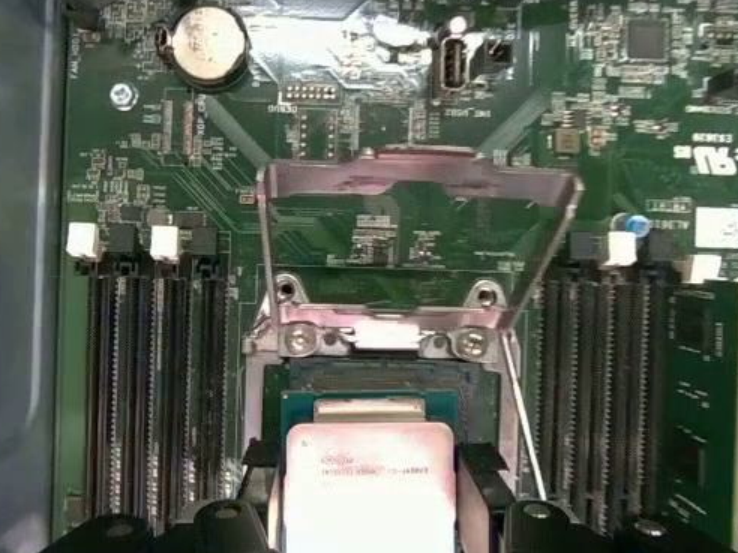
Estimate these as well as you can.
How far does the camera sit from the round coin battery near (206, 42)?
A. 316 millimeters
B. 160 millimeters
B
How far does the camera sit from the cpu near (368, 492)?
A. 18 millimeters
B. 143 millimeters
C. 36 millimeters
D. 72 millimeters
B
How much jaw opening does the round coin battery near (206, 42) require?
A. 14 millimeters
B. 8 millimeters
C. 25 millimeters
C
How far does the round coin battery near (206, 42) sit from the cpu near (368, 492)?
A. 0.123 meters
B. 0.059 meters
A
